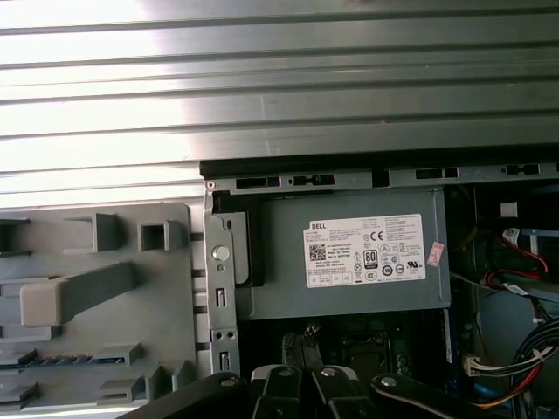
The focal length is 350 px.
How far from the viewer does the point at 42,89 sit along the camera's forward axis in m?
0.379

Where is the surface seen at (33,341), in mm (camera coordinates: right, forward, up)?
(-259, 363, -136)

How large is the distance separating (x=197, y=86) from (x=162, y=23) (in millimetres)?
83

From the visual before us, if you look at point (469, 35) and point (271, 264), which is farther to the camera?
point (469, 35)

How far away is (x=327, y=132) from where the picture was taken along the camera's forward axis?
384mm

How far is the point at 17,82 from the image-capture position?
38.0 cm

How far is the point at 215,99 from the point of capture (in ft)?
1.253

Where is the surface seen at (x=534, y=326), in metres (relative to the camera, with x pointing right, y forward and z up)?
(0.277, 0.370, -0.121)

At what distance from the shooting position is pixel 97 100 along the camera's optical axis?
1.246ft

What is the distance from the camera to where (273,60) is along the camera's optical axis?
15.14 inches

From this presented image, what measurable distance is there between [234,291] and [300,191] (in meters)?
0.073

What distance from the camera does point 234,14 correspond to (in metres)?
0.385

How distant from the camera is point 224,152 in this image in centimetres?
38.0

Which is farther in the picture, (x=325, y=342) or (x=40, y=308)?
(x=325, y=342)

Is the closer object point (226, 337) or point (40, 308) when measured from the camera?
point (226, 337)

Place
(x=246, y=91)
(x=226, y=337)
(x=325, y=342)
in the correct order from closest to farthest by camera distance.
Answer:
(x=226, y=337), (x=325, y=342), (x=246, y=91)

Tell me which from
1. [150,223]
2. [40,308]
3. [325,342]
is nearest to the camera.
[40,308]

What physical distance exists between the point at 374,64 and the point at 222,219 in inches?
11.24

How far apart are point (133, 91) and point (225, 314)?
29.2 cm

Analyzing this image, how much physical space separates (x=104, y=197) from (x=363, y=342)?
1.044ft

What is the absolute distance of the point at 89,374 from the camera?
364 mm

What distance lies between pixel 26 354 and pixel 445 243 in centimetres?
40.9

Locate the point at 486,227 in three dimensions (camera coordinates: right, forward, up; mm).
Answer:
(196, 323, -12)
